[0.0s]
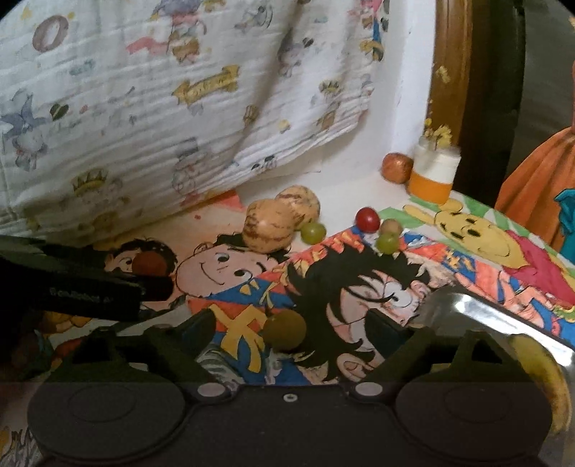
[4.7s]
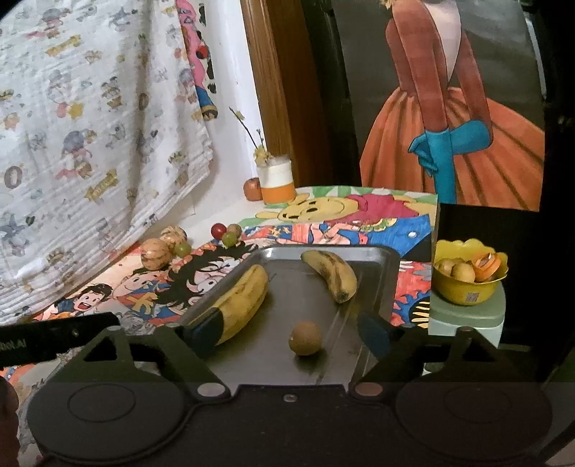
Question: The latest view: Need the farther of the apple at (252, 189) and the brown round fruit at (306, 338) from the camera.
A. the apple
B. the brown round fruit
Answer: A. the apple

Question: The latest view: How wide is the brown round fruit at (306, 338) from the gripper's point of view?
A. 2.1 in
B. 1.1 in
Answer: B. 1.1 in

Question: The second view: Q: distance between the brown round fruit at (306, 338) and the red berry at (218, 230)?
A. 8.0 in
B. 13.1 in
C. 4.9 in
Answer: B. 13.1 in

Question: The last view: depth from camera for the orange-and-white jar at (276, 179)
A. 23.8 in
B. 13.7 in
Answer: A. 23.8 in

